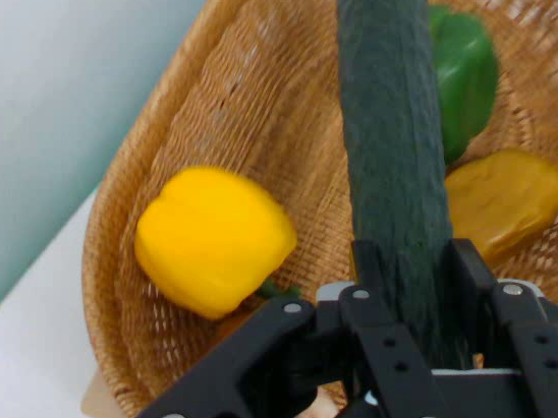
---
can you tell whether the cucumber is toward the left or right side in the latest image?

right

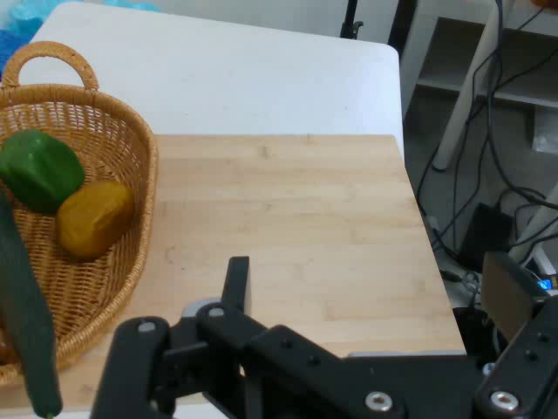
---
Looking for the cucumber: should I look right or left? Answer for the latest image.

left

